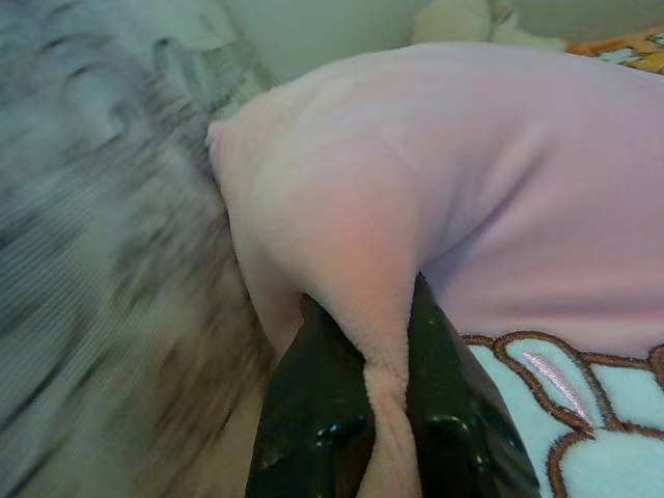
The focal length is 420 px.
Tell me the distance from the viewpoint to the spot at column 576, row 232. About 11.6 centimetres from the camera.
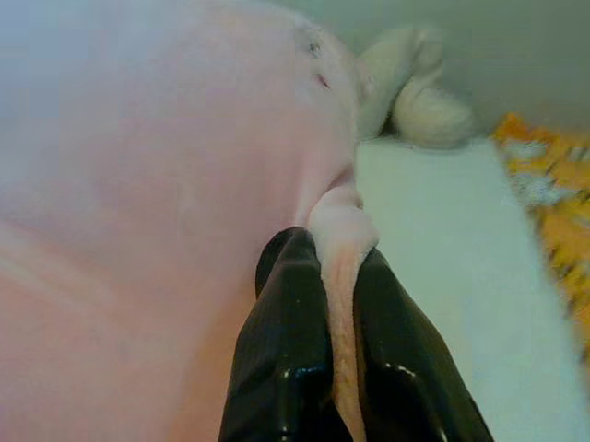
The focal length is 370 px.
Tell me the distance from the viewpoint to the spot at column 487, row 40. About 92.7 centimetres from the camera.
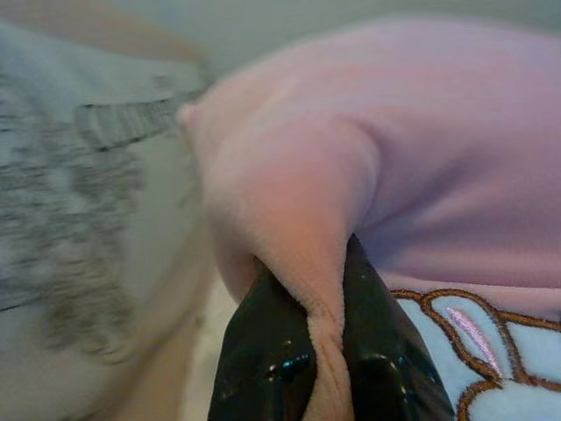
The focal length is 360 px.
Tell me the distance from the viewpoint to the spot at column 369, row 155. About 8.4 centimetres from the camera.
